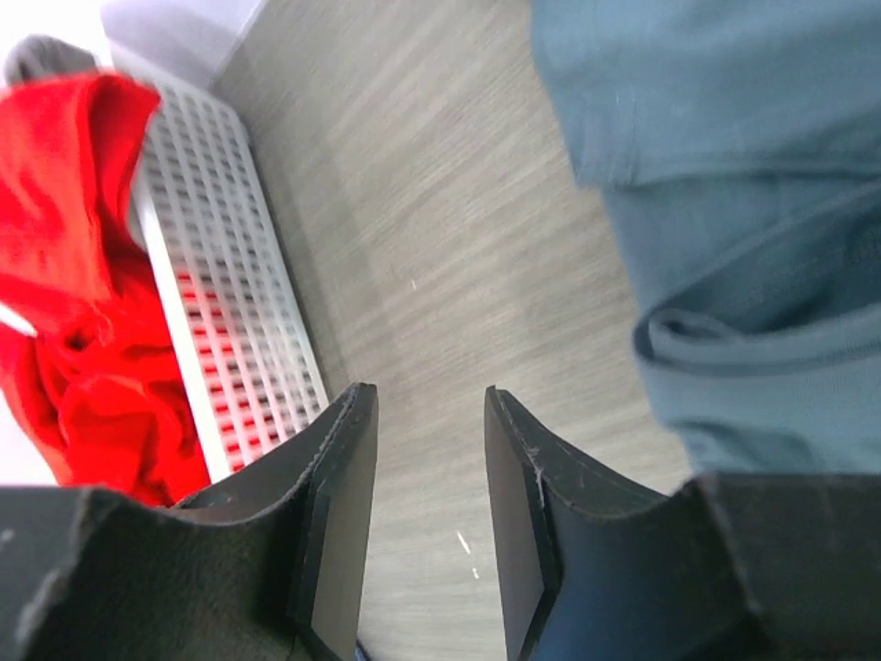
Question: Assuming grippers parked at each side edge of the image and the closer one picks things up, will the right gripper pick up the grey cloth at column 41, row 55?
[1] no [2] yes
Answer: 1

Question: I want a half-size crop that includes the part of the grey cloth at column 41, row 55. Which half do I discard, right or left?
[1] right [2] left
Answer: 1

